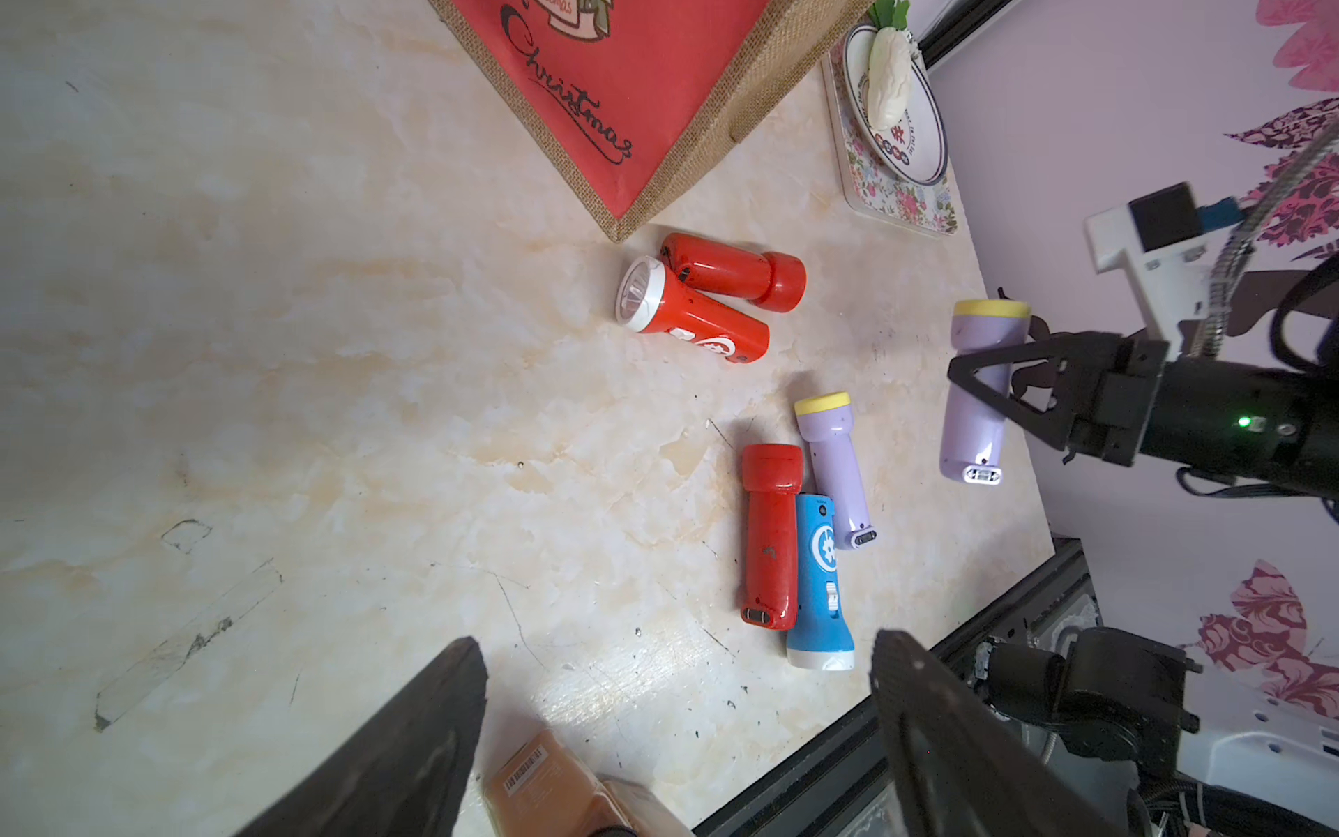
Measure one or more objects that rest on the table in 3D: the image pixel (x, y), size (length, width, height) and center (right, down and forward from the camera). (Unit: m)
1. red flashlight: [649, 300], [0.116, 0.041, 0.047], [0.016, -0.060, 0.337] m
2. blue flashlight: [820, 638], [0.113, 0.030, 0.047], [0.106, 0.112, 0.358] m
3. red flashlight: [773, 474], [0.115, 0.035, 0.042], [0.068, 0.078, 0.345] m

